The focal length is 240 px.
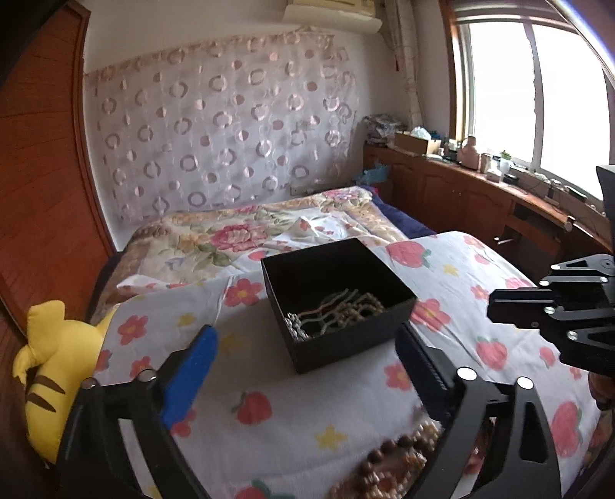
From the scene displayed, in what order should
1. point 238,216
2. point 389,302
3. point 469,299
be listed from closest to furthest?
1. point 389,302
2. point 469,299
3. point 238,216

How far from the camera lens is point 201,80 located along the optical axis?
1.306 m

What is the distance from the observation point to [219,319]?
10.64 inches

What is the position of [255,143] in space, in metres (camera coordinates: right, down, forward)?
(-0.433, -0.973, 1.753)

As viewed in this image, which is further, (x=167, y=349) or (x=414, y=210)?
(x=414, y=210)

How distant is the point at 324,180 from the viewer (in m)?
2.096

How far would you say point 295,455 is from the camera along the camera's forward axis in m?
0.142

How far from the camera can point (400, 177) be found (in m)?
1.746

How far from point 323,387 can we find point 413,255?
0.883 feet

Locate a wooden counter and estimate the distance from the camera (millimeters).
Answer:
[481, 200], 1100 millimeters

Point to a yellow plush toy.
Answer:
(50,365)

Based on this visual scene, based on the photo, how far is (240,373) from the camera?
0.210 m

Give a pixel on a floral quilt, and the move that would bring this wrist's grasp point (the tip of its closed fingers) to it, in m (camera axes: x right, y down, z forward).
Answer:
[250,230], offset (-0.264, -0.176, 0.941)

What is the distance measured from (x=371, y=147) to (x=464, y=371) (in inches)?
88.84

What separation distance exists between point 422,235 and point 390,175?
1.063 m

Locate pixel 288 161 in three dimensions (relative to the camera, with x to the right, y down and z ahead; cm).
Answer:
(-16.9, -86.8, 193.4)

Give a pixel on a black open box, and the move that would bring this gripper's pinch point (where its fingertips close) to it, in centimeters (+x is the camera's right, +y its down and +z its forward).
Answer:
(338, 303), offset (3.6, 1.3, 13.2)

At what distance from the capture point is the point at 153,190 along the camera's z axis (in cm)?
161.7

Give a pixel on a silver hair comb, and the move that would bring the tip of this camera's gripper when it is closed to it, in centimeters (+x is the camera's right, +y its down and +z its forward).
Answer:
(319,321), offset (1.3, 3.0, 12.1)

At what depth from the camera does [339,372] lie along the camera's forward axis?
209 mm

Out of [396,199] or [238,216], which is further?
[396,199]

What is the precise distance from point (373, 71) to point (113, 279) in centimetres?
254.8
